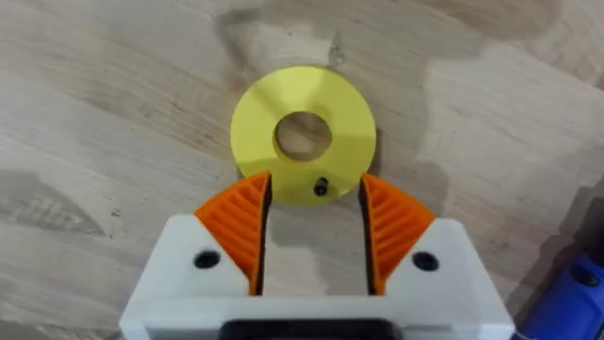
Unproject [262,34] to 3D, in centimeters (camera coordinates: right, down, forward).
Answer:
(-2.6, -7.8, 20.7)

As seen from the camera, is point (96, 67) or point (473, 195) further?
point (473, 195)

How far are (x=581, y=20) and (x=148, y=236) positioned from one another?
315 mm

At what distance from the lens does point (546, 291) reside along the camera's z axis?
25.4cm

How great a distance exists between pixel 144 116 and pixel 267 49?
93 millimetres

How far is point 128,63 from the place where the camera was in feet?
0.71

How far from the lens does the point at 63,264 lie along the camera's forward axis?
270 mm

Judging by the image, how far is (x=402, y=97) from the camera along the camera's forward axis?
0.710ft

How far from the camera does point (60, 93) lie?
0.732ft

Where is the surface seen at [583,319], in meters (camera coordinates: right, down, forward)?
(0.178, 0.099, 0.221)

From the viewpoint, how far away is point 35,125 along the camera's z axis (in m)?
0.23

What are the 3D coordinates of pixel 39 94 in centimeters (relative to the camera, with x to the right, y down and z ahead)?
(-17.4, -4.5, 22.4)

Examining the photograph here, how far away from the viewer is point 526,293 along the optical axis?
0.26 meters

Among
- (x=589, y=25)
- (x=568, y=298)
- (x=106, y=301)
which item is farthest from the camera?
(x=106, y=301)

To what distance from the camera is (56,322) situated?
0.29 metres

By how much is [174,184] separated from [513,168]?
0.761ft

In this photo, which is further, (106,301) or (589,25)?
(106,301)

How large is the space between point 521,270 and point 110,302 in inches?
12.71

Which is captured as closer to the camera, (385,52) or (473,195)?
(385,52)

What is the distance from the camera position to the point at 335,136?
21.0 cm

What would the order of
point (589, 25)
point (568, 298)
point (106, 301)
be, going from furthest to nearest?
point (106, 301), point (568, 298), point (589, 25)

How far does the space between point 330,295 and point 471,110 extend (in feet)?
0.56

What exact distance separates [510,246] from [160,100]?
263mm
